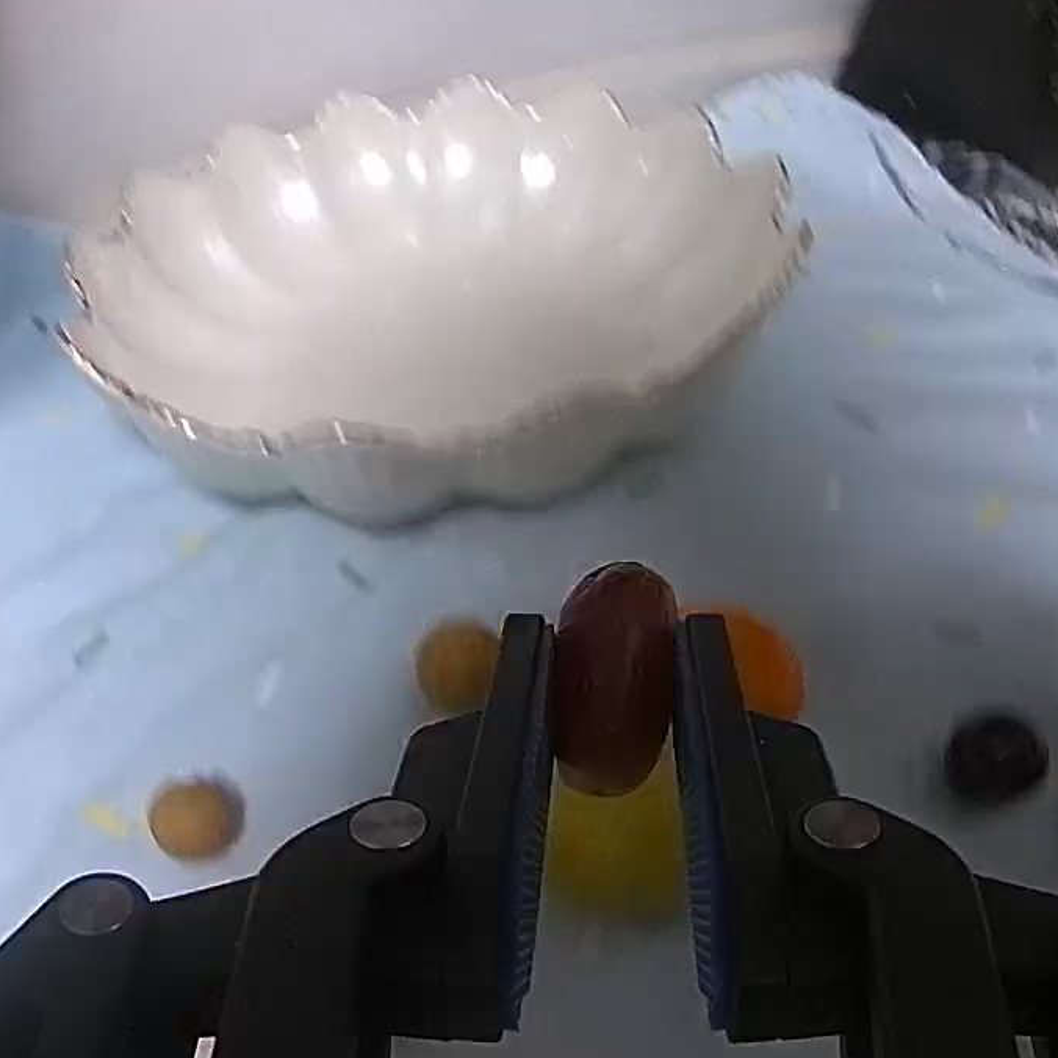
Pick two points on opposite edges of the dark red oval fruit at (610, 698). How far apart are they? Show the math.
Actual size: about 3.1 cm
Opposite edges: (606, 794), (617, 564)
Size in the image = sqrt((617 - 606)^2 + (794 - 564)^2) = 230 px
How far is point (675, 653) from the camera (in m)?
0.120
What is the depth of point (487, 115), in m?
0.466
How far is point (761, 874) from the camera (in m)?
0.076
